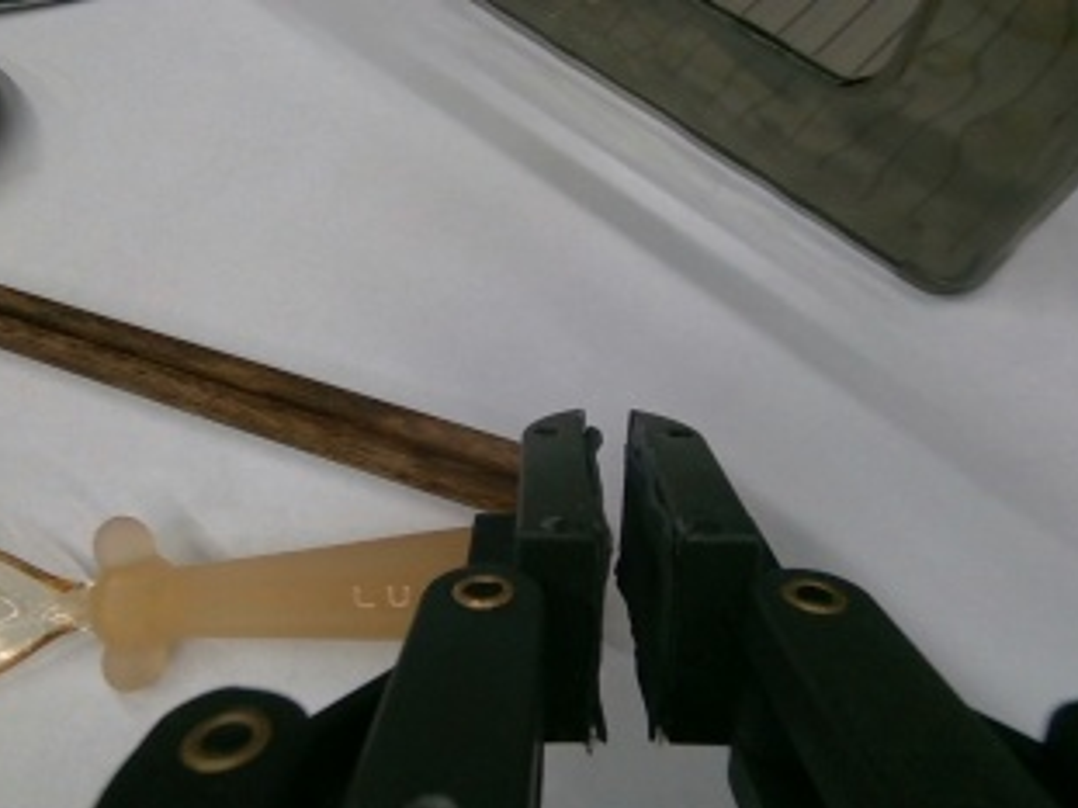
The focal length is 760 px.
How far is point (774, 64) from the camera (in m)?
0.137
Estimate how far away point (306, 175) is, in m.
0.165
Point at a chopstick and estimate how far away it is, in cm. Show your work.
Pixel: (344, 424)
Edges: (145, 397), (164, 337)
Size in pixels = √((164 − 145)² + (397 − 337)²) = 63 px
True size ≈ 1.2 cm
Depth = focal length × true size ÷ size in pixels = 760 × 1.2 ÷ 63 = 14.5 cm
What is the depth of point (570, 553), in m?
0.071
